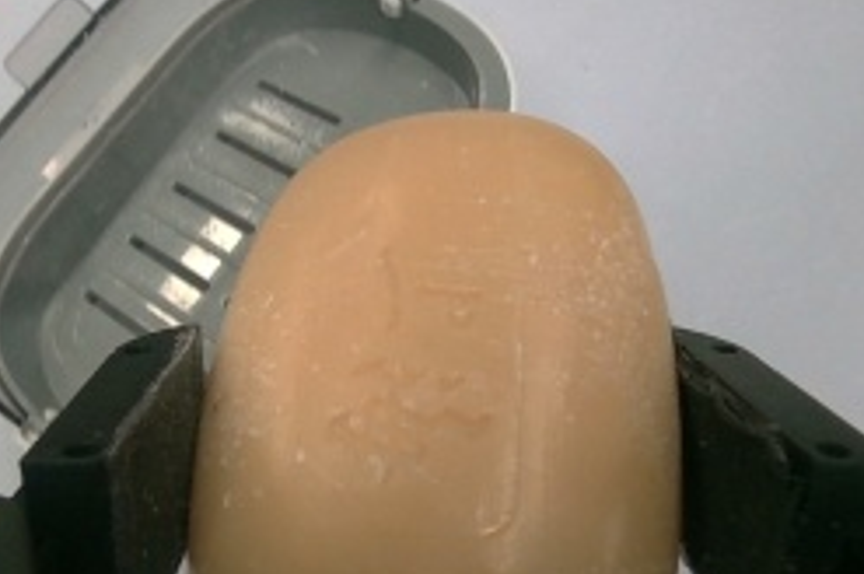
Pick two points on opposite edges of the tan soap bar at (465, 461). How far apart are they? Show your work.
Actual size: about 5.6 cm
Edge pixels: (201, 461), (676, 461)
Apparent size = 676 - 201 = 475 px
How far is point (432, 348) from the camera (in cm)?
8.4
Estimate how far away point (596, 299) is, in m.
0.088
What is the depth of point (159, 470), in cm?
8.5
